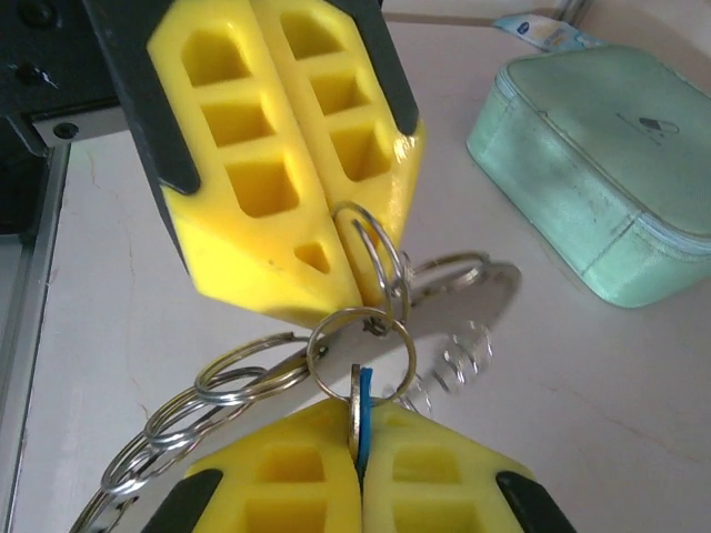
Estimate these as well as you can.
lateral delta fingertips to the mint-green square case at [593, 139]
203 millimetres right
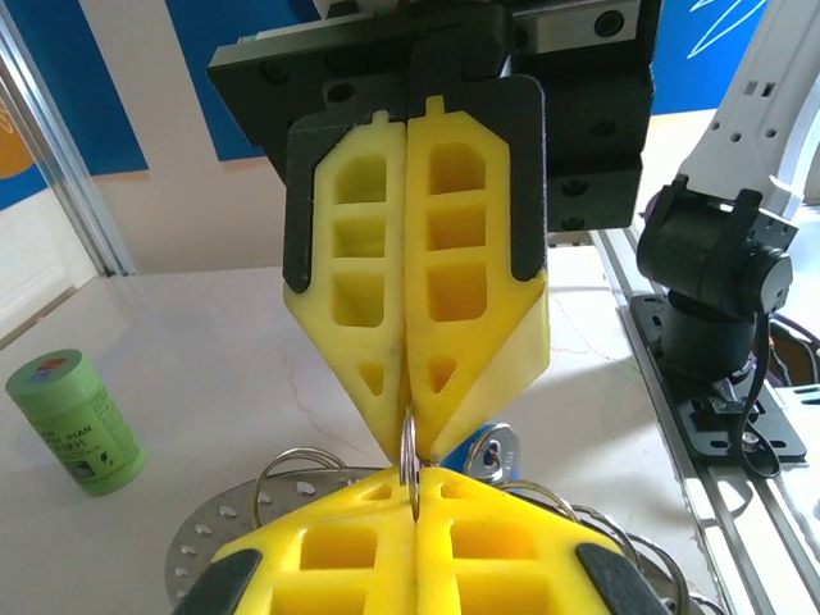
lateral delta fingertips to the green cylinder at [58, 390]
241 millimetres left
